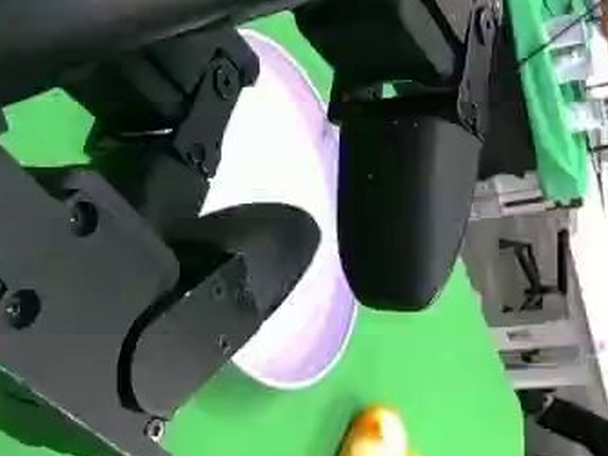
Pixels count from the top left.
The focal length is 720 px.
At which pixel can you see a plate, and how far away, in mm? column 302, row 342, 415 mm
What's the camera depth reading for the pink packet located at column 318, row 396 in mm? pink packet not visible
